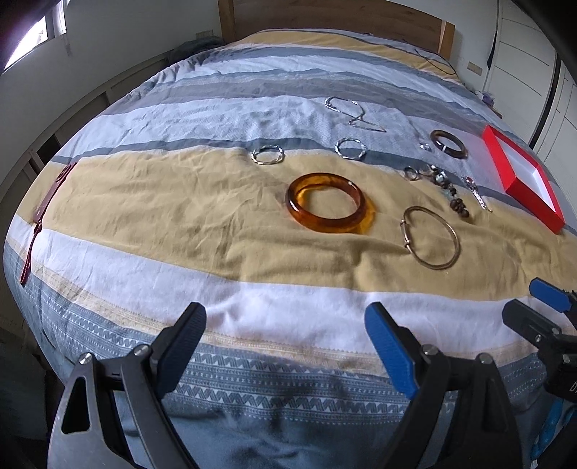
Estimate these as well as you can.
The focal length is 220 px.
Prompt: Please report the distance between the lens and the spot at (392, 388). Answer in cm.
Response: 10.5 centimeters.

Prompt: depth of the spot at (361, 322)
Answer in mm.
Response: That's 140 millimeters.

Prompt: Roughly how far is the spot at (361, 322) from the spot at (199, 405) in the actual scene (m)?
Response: It's about 0.121 meters.

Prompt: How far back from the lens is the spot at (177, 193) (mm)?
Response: 219 millimeters.

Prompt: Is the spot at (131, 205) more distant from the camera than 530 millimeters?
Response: No.

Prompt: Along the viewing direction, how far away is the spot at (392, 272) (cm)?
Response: About 16.1 centimeters.

